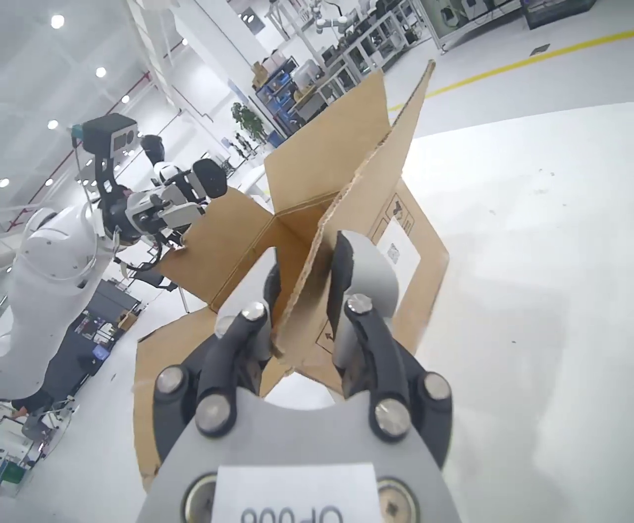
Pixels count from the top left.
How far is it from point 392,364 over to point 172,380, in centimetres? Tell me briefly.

The vector from point 392,364 to point 172,380 has a length of 6.2 centimetres.

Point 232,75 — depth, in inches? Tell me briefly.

Seen from the camera, point 232,75 lies at a depth of 153.4 inches.

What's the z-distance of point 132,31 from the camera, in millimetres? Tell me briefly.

From the lens, point 132,31 is about 3692 millimetres away.

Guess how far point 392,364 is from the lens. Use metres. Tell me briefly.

From where the picture was taken, point 392,364 is about 0.066 metres away.

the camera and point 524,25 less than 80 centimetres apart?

no

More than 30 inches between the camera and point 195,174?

no

